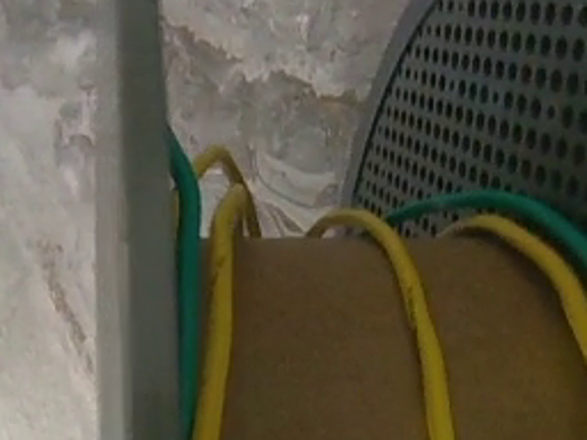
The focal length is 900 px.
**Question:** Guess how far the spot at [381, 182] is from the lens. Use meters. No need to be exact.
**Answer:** 0.22 m

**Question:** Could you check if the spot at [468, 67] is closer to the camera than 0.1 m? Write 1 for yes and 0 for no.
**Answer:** 0

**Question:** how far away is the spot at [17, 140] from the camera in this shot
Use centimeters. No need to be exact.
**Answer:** 46 cm

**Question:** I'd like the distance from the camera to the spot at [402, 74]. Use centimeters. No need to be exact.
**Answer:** 21 cm

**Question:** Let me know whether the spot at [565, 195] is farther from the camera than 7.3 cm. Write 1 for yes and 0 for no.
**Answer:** 1

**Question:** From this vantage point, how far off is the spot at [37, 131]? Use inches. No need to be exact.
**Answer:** 17 in

